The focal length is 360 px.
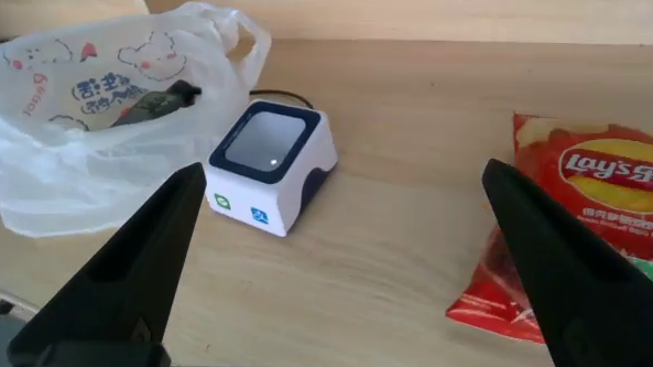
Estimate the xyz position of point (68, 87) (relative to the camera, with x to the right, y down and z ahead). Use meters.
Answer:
(-0.355, -0.132, 0.489)

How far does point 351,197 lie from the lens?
1.168ft

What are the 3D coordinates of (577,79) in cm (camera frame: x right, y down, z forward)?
(30.7, -12.7, 44.4)

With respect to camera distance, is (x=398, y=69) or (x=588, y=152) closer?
(x=588, y=152)

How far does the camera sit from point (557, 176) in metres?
0.269

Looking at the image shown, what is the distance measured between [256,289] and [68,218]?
0.674 feet

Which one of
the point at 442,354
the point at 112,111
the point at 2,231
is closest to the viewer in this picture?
the point at 442,354

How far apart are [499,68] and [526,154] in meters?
0.226

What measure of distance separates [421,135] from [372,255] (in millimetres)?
166

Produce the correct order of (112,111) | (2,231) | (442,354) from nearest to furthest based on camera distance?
(442,354)
(2,231)
(112,111)

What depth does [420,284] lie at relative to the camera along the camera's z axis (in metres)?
0.286

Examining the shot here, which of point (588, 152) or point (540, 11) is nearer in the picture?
point (588, 152)

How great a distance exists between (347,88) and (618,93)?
1.039 feet

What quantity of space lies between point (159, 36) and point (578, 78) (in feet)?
1.803

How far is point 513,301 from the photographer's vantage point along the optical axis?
0.223 meters

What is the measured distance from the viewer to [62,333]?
0.060 meters

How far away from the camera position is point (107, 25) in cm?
46.4

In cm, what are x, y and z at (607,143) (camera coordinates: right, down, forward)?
(21.9, -3.1, 28.3)

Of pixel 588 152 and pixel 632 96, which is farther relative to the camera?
pixel 632 96

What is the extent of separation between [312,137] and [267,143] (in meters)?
0.043

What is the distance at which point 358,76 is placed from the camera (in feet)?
1.666

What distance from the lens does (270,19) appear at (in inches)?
23.04

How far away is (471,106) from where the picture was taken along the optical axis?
1.419 ft
